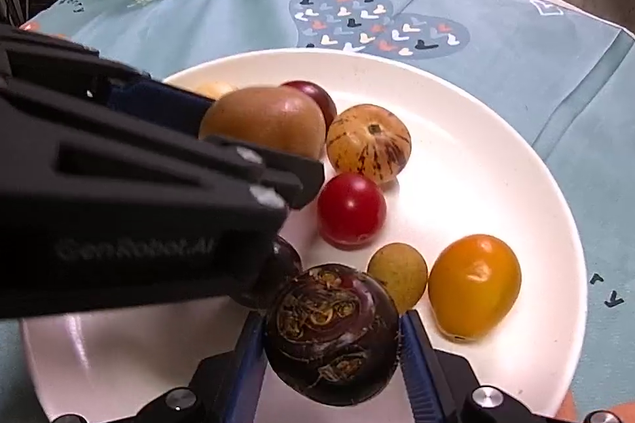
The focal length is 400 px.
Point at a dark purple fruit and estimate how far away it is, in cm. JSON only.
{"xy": [332, 336], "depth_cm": 10.3}
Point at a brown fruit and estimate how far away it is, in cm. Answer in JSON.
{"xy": [265, 120], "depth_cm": 12.4}
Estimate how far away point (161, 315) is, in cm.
16.2
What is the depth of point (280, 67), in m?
0.235
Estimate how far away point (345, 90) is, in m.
0.238
